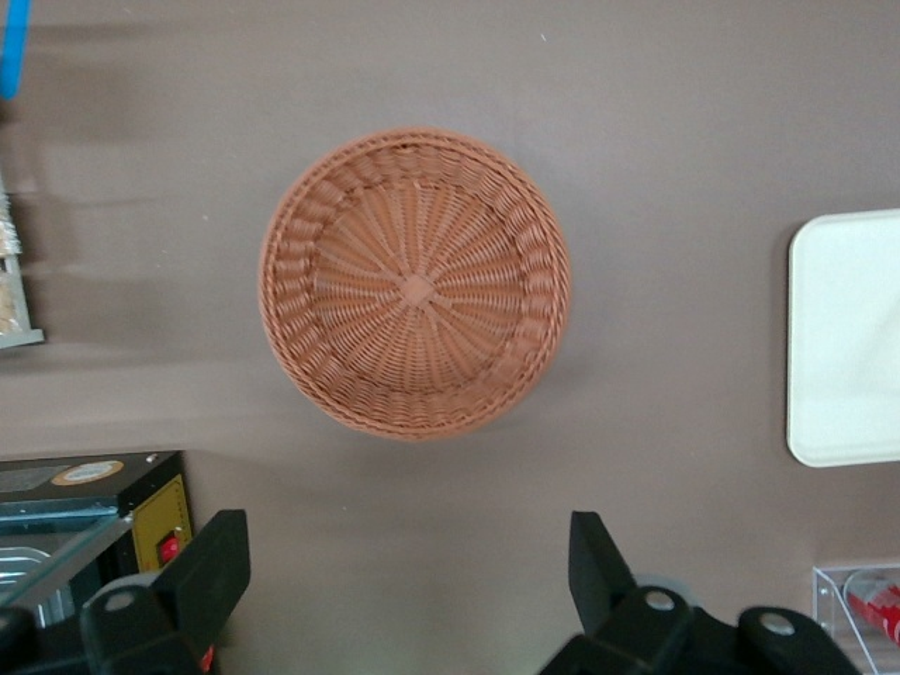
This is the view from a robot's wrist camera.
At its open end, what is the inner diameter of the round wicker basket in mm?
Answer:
275 millimeters
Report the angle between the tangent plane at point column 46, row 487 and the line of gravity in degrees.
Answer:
2 degrees
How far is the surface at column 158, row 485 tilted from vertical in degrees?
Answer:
3 degrees
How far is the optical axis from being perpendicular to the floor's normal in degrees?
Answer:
81 degrees
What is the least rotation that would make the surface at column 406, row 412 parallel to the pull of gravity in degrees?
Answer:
32 degrees
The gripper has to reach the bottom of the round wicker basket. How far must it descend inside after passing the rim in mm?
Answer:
46 millimeters
